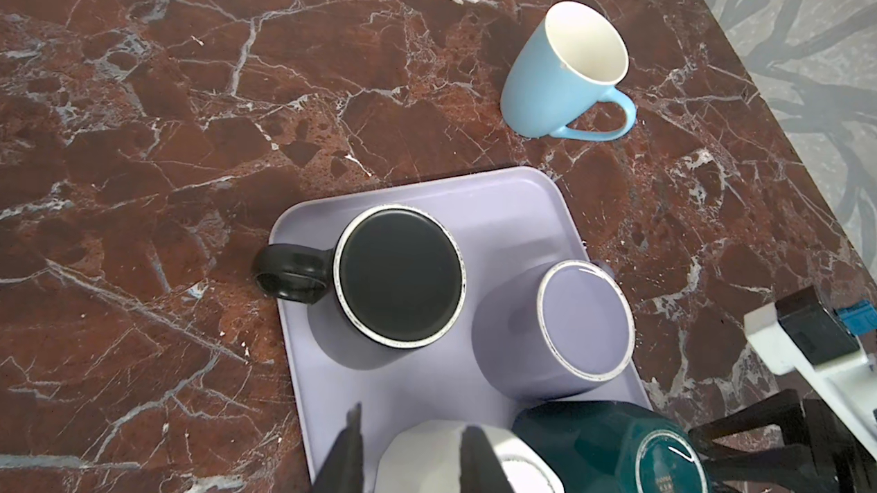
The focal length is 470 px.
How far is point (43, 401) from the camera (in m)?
0.270
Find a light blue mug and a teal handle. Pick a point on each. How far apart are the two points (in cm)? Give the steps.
Light blue mug: pixel (546, 88), depth ≈ 40.8 cm
Teal handle: pixel (610, 96), depth ≈ 40.1 cm
Gap in the image plane ≈ 5.4 cm
Depth gap = 40.8 − 40.1 = 0.7 cm
Total distance = √(gap in the image plane² + depth gap²) = √(5.4² + 0.7²) = 5.4 cm
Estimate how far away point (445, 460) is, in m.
0.235
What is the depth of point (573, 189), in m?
0.469
